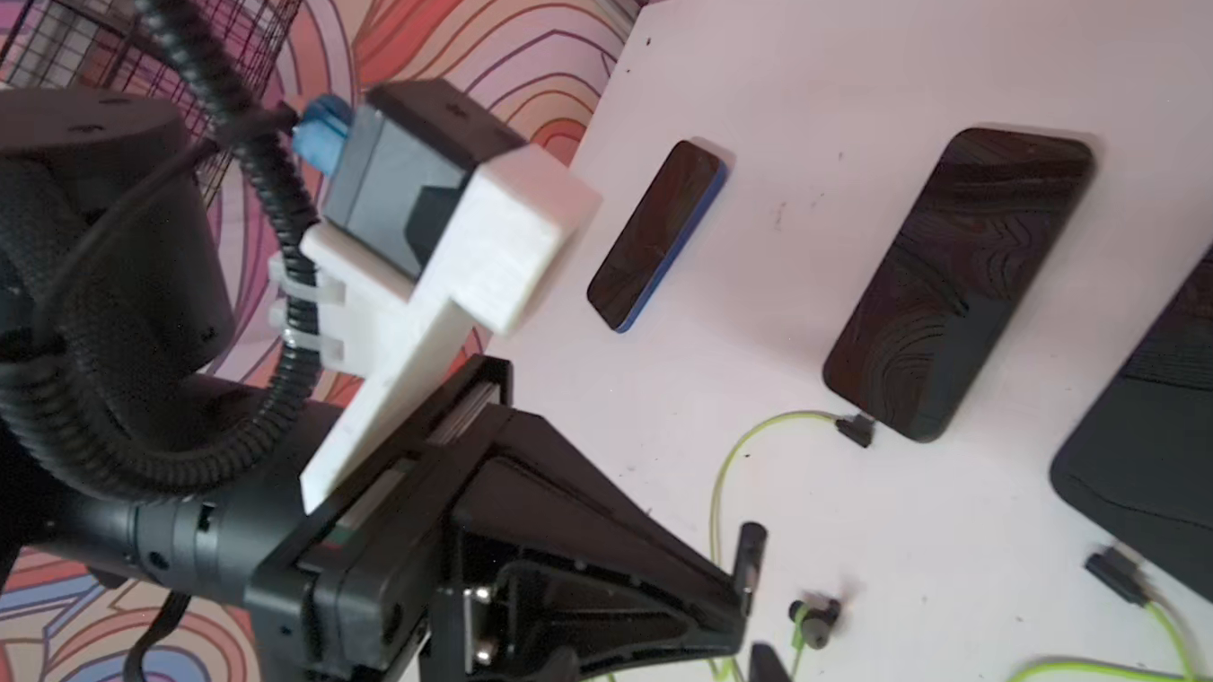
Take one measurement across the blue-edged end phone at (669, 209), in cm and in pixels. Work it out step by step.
True span ≈ 14.9 cm
Opposite edges: (602, 318), (707, 151)
Apparent span = sqrt((707 - 602)^2 + (318 - 151)^2) = 197 px
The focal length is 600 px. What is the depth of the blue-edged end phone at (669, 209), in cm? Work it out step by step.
Depth = focal length * true span / apparent span = 600 * 14.9 / 197 = 45.4 cm
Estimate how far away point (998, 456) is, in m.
0.264
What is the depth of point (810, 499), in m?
0.318
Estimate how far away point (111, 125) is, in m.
0.146
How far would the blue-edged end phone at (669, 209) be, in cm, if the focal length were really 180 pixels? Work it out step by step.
Depth = focal length * true span / apparent span = 180 * 14.9 / 197 = 13.6 cm
